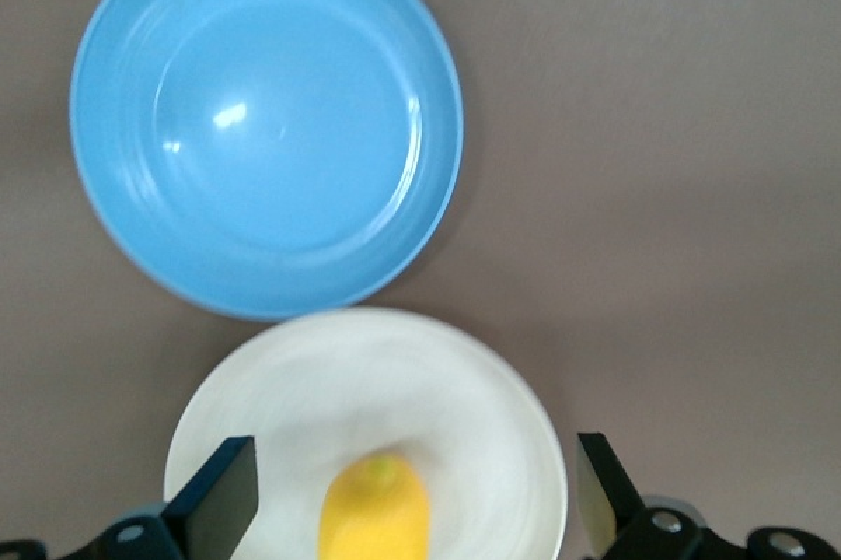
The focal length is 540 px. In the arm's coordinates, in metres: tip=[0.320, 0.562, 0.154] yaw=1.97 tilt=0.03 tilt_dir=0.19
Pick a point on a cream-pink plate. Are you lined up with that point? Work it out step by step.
Cream-pink plate: pixel (463, 398)
Where the gripper would land: (431, 321)
Error right in the picture ≈ 0.017 m
Error up in the picture ≈ -0.048 m
Picture right, in the arm's axes = (cos(yaw), sin(yaw)) = (cos(1.97), sin(1.97)) = (-0.389, 0.921)
Picture up, in the arm's axes = (-sin(yaw), cos(yaw)) = (-0.921, -0.389)
Move = error right * picture right + error up * picture up = 0.017 * (-0.389, 0.921) + (-0.048) * (-0.921, -0.389) = (0.038, 0.034) m
Goal = tip + move = (0.320, 0.562) + (0.038, 0.034) = (0.358, 0.596) m
Distance to move = sqrt(0.038^2 + 0.034^2) = 0.051 m
Lined up (within 0.02 m)? 0.051 >= 0.02, so no
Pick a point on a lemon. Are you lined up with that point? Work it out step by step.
Lemon: pixel (373, 524)
Where the gripper would land: (431, 321)
Error right in the picture ≈ -0.028 m
Error up in the picture ≈ -0.090 m
Picture right, in the arm's axes = (cos(yaw), sin(yaw)) = (cos(1.97), sin(1.97)) = (-0.389, 0.921)
Picture up, in the arm's axes = (-sin(yaw), cos(yaw)) = (-0.921, -0.389)
Move = error right * picture right + error up * picture up = -0.028 * (-0.389, 0.921) + (-0.090) * (-0.921, -0.389) = (0.094, 0.009) m
Goal = tip + move = (0.320, 0.562) + (0.094, 0.009) = (0.414, 0.571) m
Distance to move = sqrt(0.094^2 + 0.009^2) = 0.094 m
Lined up (within 0.02 m)? 0.094 >= 0.02, so no
